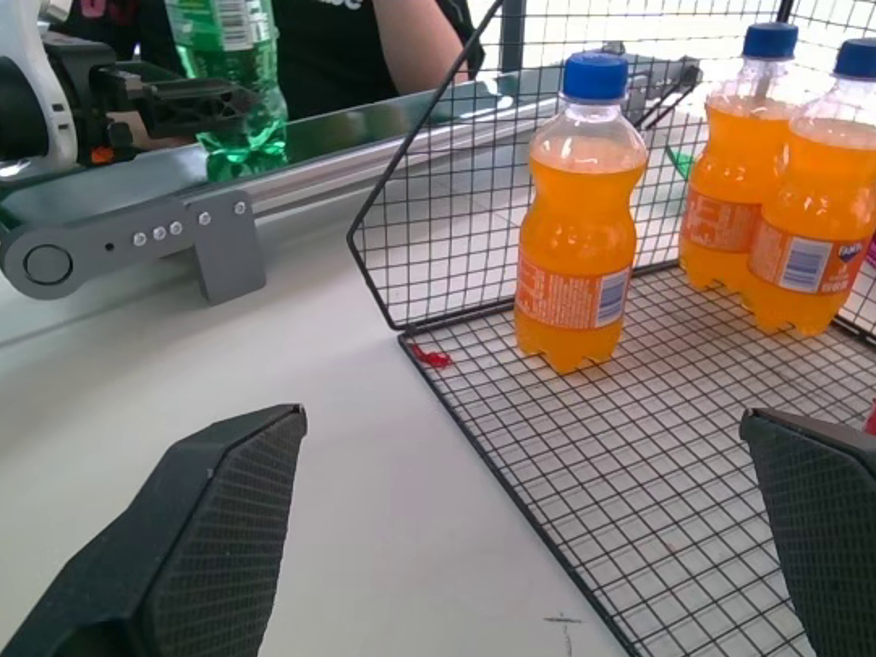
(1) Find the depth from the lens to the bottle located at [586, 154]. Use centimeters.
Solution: I'd say 29.4 cm.
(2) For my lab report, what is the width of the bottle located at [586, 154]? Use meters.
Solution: It's about 0.049 m across.
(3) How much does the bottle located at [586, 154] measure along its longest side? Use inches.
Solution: 6.3 in, roughly.
